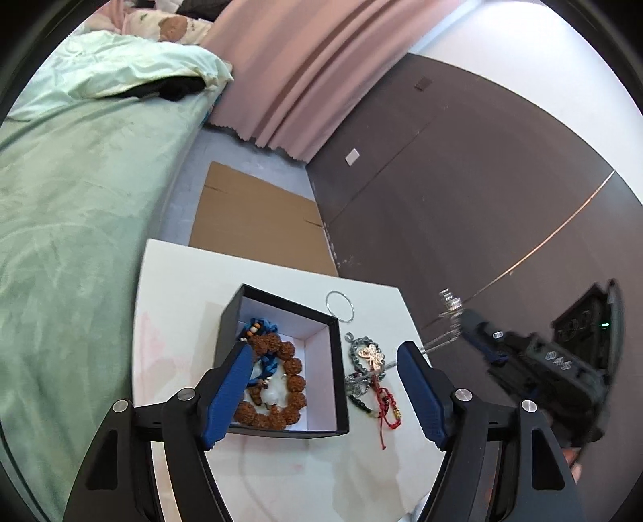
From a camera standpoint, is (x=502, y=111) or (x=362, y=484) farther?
(x=502, y=111)

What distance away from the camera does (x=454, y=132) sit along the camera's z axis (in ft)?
2.56

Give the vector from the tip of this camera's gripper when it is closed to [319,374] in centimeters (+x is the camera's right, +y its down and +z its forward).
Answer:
(-0.4, 5.8, 9.9)

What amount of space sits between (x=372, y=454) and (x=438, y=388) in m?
0.23

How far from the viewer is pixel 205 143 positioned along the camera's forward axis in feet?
3.72

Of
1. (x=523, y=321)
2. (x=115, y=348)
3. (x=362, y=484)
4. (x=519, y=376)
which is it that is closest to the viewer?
(x=115, y=348)

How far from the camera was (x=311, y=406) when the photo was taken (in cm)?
21.9

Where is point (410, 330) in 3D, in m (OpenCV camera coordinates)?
(0.160, 0.094, 0.428)

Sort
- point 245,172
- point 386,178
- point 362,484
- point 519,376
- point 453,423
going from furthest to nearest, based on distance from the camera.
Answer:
point 245,172 > point 386,178 > point 362,484 > point 519,376 > point 453,423

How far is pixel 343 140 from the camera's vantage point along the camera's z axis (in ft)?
4.54

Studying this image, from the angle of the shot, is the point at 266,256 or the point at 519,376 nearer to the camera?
the point at 519,376

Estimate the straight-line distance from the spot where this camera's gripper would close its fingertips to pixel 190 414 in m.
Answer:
0.08

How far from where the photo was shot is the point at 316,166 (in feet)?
5.16

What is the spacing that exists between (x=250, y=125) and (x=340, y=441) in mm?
1585

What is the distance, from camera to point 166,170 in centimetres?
29.8

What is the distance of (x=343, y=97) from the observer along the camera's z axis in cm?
121.5

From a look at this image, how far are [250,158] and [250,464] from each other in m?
1.51

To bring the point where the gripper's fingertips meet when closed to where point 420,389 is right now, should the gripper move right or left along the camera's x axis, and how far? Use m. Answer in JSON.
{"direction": "right", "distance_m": 0.036}

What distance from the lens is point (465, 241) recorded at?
714 mm

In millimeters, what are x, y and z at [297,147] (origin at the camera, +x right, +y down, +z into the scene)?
(-173, -879, 1489)

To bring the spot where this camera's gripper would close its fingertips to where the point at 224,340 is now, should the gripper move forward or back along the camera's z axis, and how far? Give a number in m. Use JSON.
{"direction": "forward", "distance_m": 0.058}

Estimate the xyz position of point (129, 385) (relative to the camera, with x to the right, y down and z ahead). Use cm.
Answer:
(-16.1, 8.8, 14.4)

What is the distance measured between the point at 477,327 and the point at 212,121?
1.63 metres

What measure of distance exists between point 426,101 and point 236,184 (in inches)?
40.74

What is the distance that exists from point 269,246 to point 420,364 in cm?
95.9

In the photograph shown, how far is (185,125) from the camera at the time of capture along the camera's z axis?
0.39 meters

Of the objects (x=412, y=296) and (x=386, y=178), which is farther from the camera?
(x=386, y=178)
